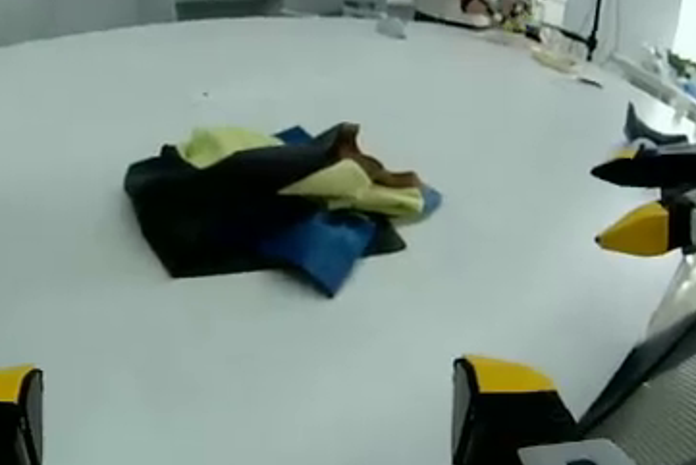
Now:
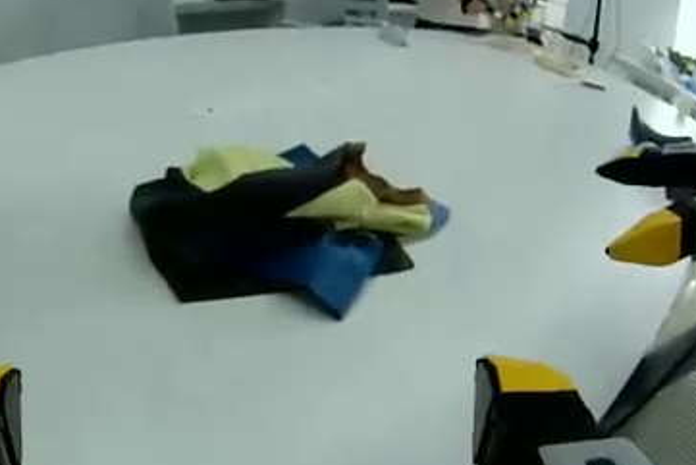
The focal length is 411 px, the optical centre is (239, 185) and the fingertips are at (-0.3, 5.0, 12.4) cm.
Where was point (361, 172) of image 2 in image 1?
[355, 153]
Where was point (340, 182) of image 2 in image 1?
[332, 162]
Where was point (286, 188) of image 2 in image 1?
[279, 166]
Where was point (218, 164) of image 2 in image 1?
[212, 143]
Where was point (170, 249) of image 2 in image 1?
[165, 227]
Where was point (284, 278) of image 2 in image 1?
[277, 256]
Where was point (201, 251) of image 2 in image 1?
[196, 229]
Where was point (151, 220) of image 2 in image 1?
[145, 198]
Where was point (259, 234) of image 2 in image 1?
[252, 212]
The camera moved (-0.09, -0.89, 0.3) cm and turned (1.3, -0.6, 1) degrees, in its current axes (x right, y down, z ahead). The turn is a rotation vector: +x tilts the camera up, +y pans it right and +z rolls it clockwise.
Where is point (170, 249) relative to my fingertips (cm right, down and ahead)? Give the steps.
Same point in image 1: (165, 227)
Lens distortion: too large to triangulate
Depth ≈ 30.8 cm
Right of the camera = (x − centre x) × depth ÷ focal length = (170 − 239) × 30.8 ÷ 411 = -5.2 cm
Down from the camera = (y − centre y) × depth ÷ focal length = (249 − 185) × 30.8 ÷ 411 = 4.8 cm
From the fingertips = (right, down, depth) − fingertips = (-5.2, 4.8, 30.8) − (-0.3, 5.0, 12.4) = (-4.9, -0.2, 18.4) cm
Between the fingers? no
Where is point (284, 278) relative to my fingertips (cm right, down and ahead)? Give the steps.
Same point in image 1: (277, 256)
Lens distortion: too large to triangulate
Depth ≈ 29.5 cm
Right of the camera = (x − centre x) × depth ÷ focal length = (284 − 239) × 29.5 ÷ 411 = 3.2 cm
Down from the camera = (y − centre y) × depth ÷ focal length = (278 − 185) × 29.5 ÷ 411 = 6.7 cm
From the fingertips = (right, down, depth) − fingertips = (3.2, 6.7, 29.5) − (-0.3, 5.0, 12.4) = (3.5, 1.7, 17.1) cm
Between the fingers? no
